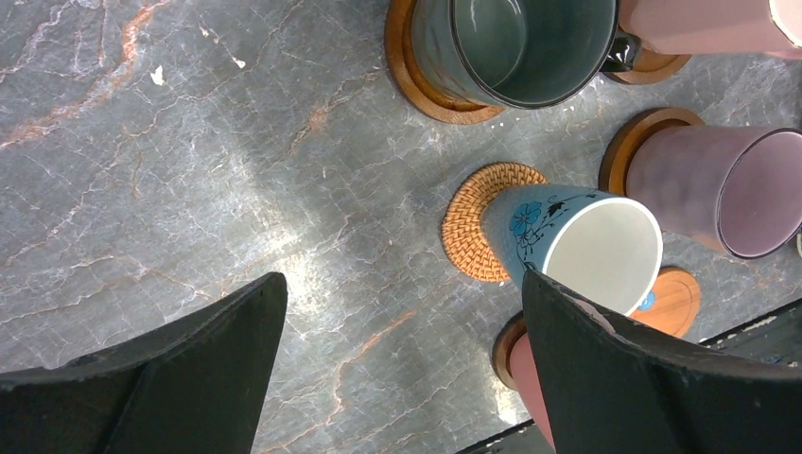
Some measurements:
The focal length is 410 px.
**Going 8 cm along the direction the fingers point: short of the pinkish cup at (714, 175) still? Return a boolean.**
true

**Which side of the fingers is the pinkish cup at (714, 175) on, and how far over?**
20.1 cm right

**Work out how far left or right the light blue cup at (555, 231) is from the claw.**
8.0 cm right

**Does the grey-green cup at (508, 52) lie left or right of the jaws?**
right

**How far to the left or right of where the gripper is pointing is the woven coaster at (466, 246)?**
5.0 cm right

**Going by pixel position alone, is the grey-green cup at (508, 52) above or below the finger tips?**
above

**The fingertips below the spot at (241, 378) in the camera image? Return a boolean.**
false

